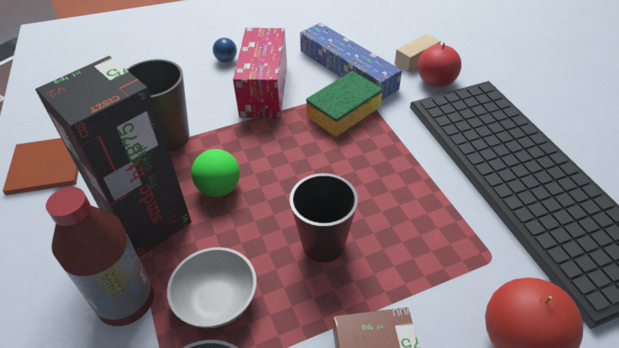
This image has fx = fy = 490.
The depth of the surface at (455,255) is 0.537 metres.
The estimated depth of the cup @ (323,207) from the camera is 0.540 metres.
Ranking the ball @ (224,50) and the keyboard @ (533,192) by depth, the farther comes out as the ball.
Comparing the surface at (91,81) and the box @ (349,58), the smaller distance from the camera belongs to the surface at (91,81).
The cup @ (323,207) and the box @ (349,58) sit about 0.284 metres from each other.
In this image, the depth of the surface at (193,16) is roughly 0.889 metres.
